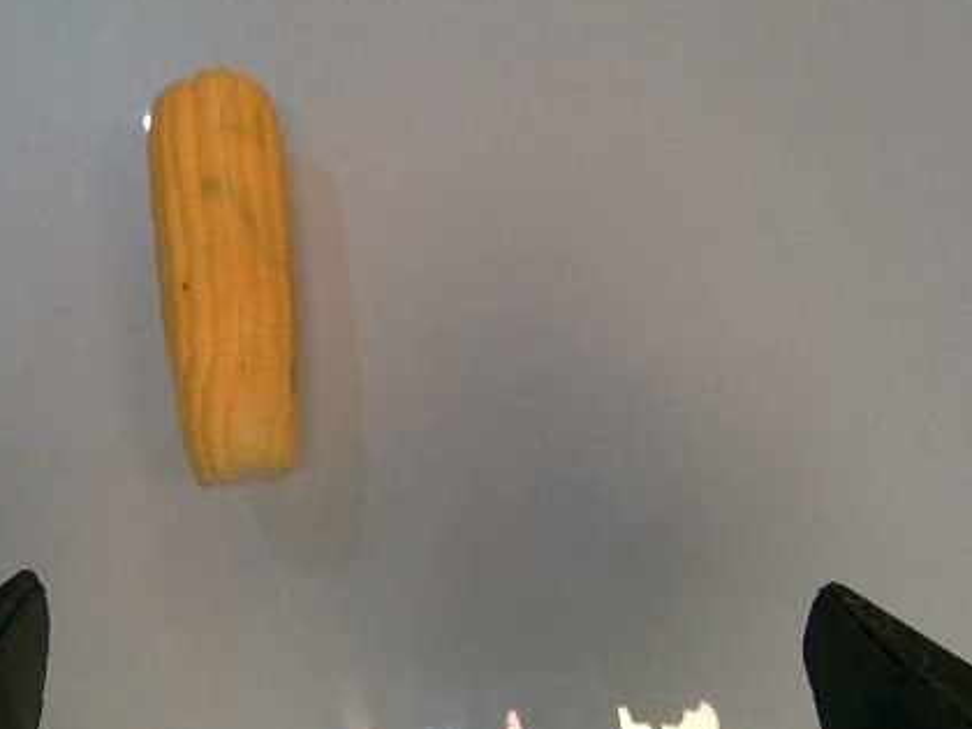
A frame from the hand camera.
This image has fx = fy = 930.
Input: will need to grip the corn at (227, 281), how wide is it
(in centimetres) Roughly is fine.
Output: 5 cm
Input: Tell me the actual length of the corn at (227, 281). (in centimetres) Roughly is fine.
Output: 15 cm
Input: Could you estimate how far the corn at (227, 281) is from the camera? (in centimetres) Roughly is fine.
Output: 31 cm
